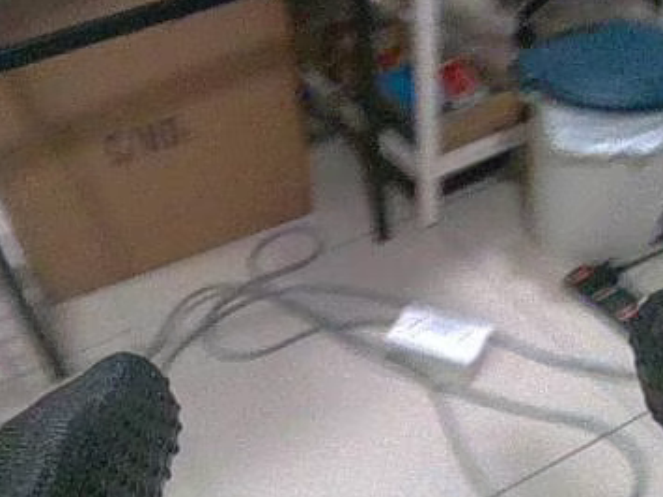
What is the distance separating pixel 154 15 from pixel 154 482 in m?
0.962

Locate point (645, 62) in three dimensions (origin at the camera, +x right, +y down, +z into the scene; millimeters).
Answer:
(442, -260, 1089)

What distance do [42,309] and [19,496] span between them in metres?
1.293

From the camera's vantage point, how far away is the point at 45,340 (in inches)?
43.53

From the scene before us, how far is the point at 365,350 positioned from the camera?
44.78 inches

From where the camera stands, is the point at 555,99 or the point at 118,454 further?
the point at 555,99

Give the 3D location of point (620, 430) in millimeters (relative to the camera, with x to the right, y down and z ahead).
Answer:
(384, 242, 987)

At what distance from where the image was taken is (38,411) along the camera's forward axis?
0.080m

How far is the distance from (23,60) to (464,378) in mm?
705

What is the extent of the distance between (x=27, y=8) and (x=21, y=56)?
109 mm

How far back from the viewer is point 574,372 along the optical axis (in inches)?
42.06

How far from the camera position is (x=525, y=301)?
46.68 inches

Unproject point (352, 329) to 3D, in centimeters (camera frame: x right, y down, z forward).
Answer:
(3.2, 12.7, 117.4)

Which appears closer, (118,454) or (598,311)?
(118,454)

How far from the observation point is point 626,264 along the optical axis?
3.994ft

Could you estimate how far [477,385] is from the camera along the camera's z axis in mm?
1067

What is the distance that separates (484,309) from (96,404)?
1.134m

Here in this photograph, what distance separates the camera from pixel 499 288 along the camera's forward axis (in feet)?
3.983

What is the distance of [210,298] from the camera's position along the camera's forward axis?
4.129 ft

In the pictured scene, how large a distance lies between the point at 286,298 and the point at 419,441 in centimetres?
35.2
